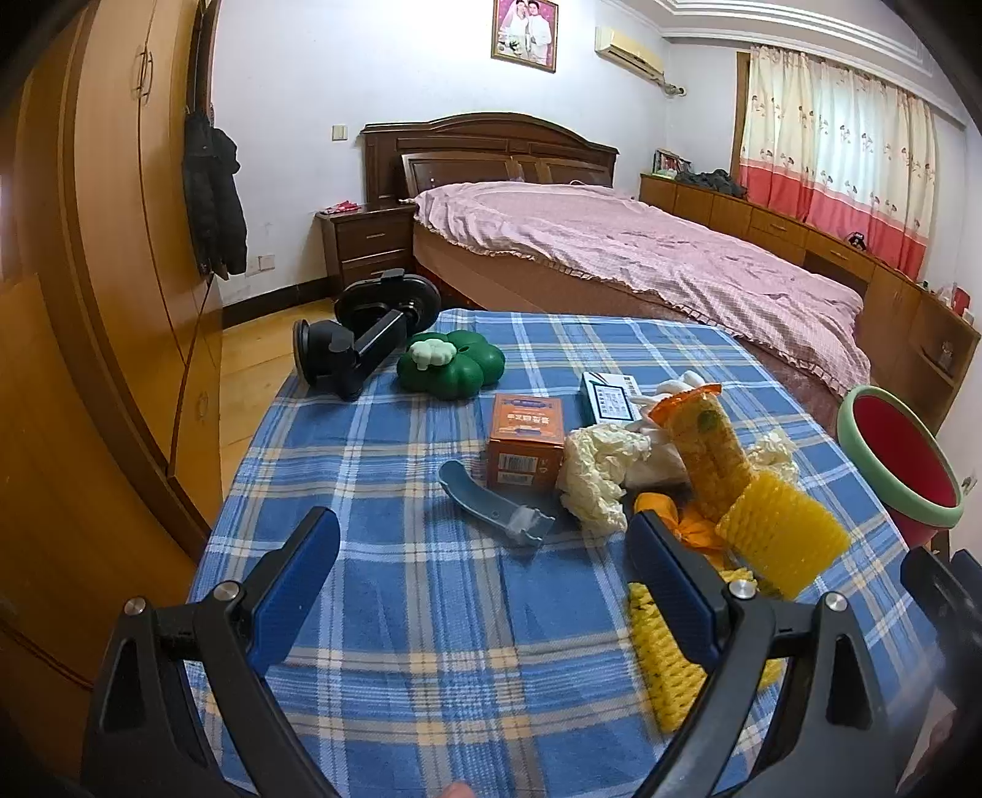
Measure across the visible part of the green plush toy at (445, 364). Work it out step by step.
True size ≈ 9.4 cm
Edge pixels: (397, 368), (504, 361)
Size in pixels = sqrt((504 - 397)^2 + (368 - 361)^2) = 107 px
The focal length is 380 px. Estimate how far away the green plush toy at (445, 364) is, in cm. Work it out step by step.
Distance = focal length * true size / size in pixels = 380 * 9.4 / 107 = 33.4 cm
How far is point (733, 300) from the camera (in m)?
0.76
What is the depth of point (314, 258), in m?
1.84
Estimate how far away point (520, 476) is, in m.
0.23
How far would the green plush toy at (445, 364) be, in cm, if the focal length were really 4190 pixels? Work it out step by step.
Distance = focal length * true size / size in pixels = 4190 * 9.4 / 107 = 368.1 cm
